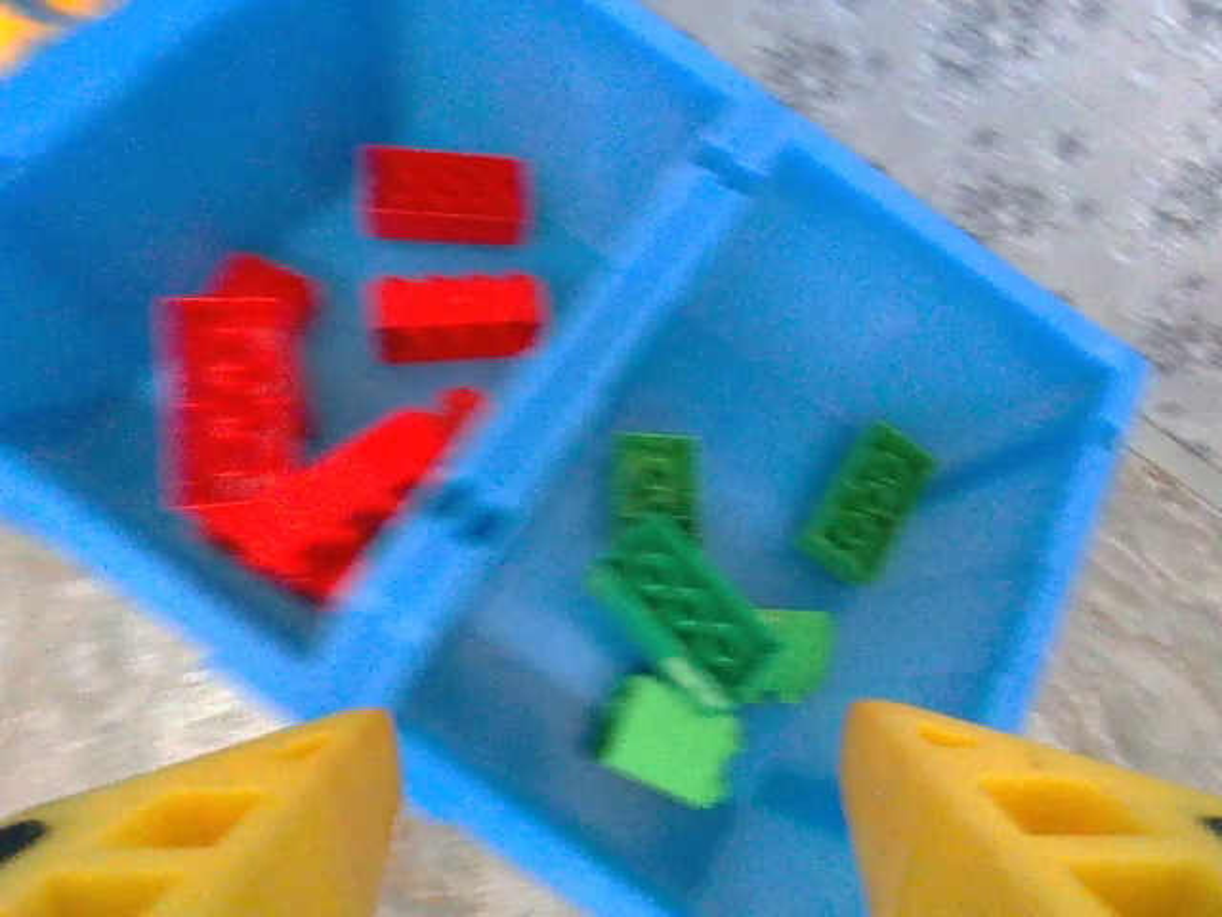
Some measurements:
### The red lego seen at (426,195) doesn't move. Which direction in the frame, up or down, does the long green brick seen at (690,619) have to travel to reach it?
Up.

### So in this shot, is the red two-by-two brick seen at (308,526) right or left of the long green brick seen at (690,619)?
Left.

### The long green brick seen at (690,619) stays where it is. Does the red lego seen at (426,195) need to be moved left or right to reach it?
Right.

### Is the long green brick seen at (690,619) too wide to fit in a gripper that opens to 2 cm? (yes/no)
Yes.

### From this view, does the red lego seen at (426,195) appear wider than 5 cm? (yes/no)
No.

